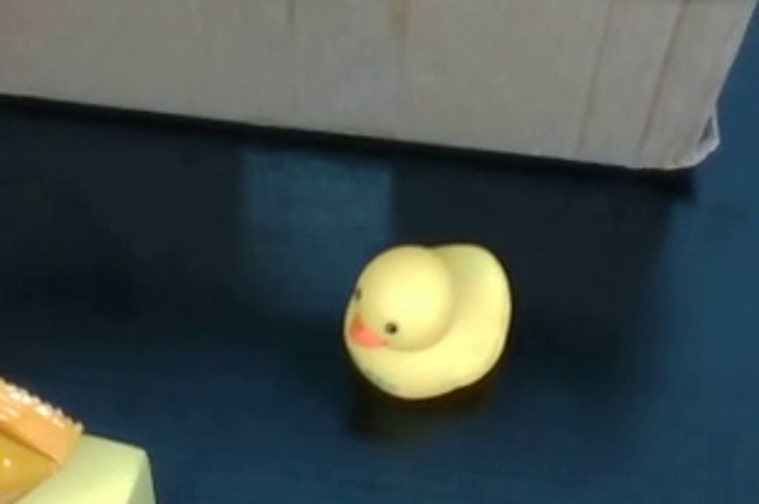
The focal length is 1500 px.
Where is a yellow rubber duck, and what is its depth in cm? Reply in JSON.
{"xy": [431, 307], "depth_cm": 41.7}
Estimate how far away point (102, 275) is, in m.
0.464
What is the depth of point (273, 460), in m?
0.427
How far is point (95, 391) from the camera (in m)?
0.439
